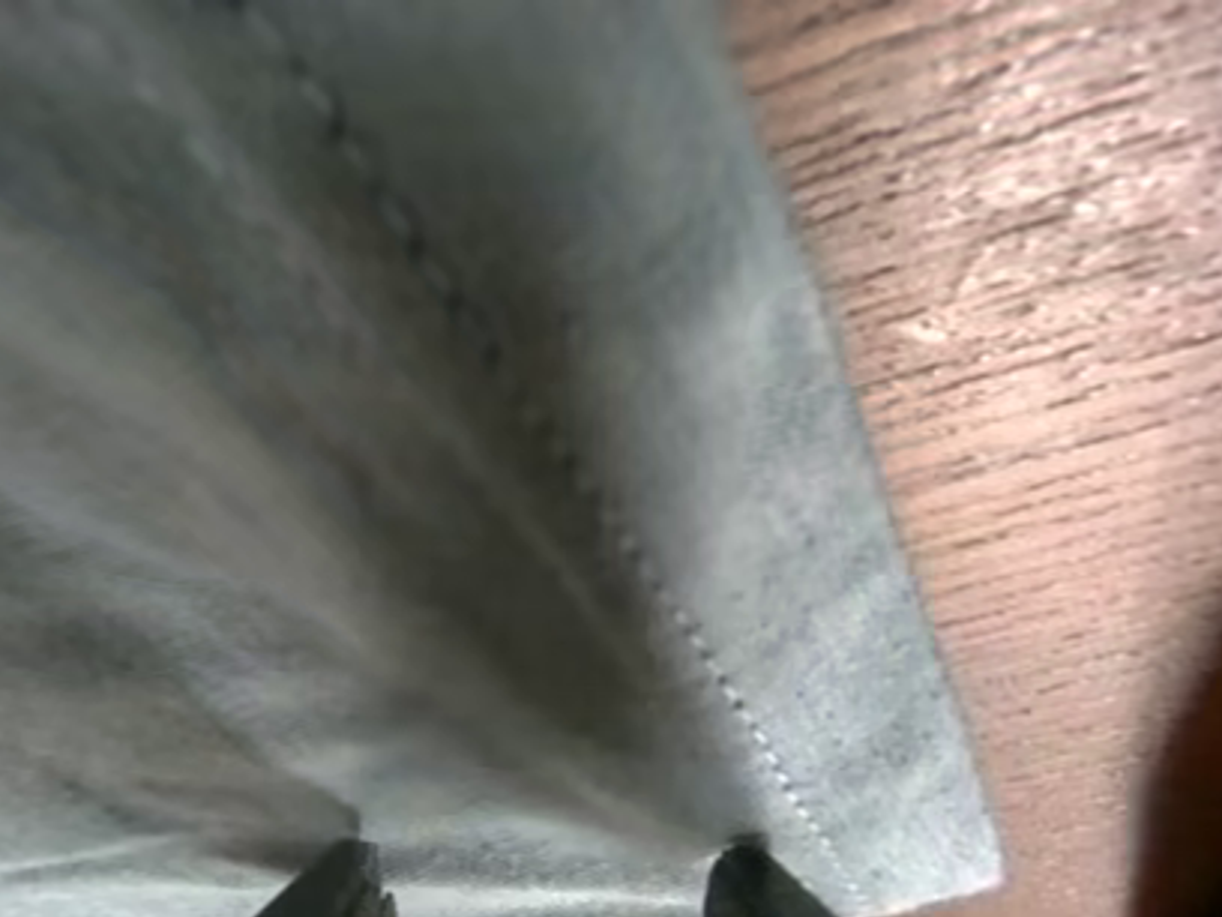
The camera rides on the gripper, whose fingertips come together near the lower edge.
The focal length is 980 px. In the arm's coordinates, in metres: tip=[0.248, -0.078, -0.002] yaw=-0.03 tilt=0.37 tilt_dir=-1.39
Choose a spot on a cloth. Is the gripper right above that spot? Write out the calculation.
Cloth: at (235, 477)
Going straight down, the gripper lands at: (535, 825)
Gap right in the image ≈ -0.019 m
Gap up in the image ≈ 0.049 m
Image right, in the arm's axes = (cos(yaw), sin(yaw)) = (cos(-0.03), sin(-0.03)) = (1.000, -0.030)
Image up, in the arm's axes = (-sin(yaw), cos(yaw)) = (0.030, 1.000)
Move = gap right × image right + gap up × image up = -0.019 × (1.000, -0.030) + 0.049 × (0.030, 1.000) = (-0.018, 0.050) m
Target = tip + move = (0.248, -0.078) + (-0.018, 0.050) = (0.230, -0.028) m
Length of the move = √((-0.018)² + 0.050²) = 0.053 m
Lined up (within 0.02 m)? 0.053 ≥ 0.02, so no
